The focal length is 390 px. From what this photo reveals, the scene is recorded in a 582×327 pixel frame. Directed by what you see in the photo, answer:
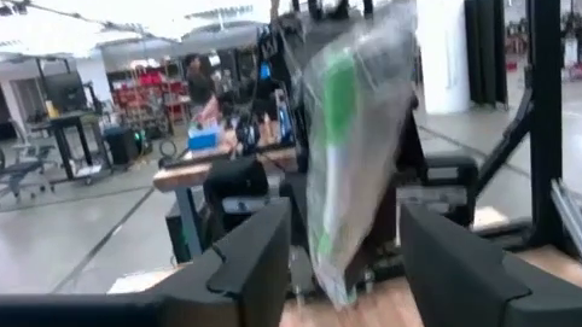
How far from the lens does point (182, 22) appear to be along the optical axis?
16.625 ft

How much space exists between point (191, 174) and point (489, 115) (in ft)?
14.290

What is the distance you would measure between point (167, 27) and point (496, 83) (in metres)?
4.238

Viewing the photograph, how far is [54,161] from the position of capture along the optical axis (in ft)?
17.959

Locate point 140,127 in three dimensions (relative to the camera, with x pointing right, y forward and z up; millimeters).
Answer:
(-2065, 5482, 501)

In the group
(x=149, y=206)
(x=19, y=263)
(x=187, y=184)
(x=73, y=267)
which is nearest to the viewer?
(x=187, y=184)

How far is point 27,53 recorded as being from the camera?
5.142 meters

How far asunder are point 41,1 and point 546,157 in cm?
594.4

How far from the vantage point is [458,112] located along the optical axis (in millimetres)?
5006

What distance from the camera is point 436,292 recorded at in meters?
0.080

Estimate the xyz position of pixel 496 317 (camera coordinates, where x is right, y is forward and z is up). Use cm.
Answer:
(3.2, 5.9, -2.4)

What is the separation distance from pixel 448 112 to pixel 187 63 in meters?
3.486

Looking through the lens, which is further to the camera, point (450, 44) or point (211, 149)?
point (450, 44)

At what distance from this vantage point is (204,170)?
166.5 centimetres

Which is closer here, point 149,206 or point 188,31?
point 149,206

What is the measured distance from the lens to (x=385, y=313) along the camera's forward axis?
54.0 cm

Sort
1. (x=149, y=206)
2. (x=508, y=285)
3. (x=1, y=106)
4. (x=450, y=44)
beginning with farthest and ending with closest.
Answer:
1. (x=1, y=106)
2. (x=450, y=44)
3. (x=149, y=206)
4. (x=508, y=285)

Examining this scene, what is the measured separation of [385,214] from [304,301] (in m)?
0.389

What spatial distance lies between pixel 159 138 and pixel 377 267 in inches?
208.91

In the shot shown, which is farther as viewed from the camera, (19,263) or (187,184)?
(19,263)

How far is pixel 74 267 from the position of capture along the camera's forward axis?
301.7cm

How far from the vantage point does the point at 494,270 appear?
0.065 m

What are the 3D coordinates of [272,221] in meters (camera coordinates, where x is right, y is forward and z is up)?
(-0.004, 0.090, -0.013)
